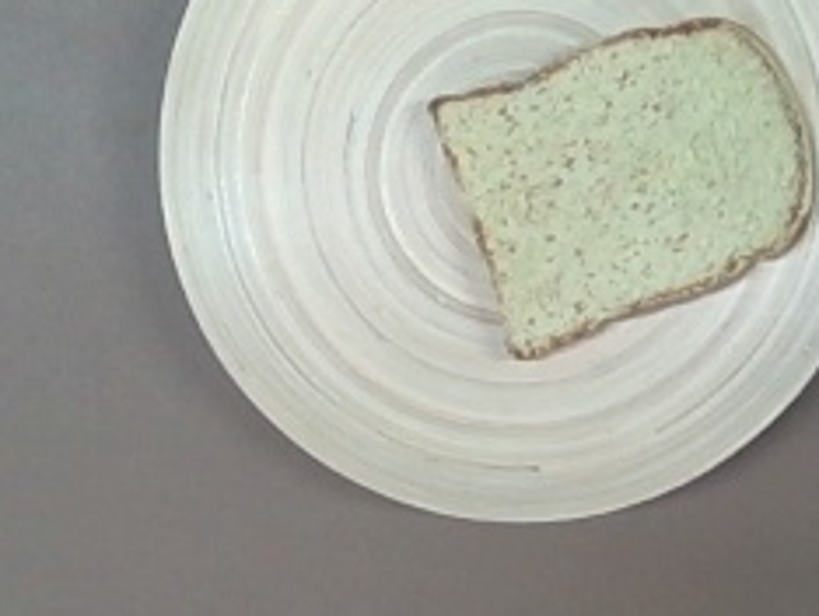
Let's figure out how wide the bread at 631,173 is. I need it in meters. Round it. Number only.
0.14
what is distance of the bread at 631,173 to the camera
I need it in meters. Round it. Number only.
0.57
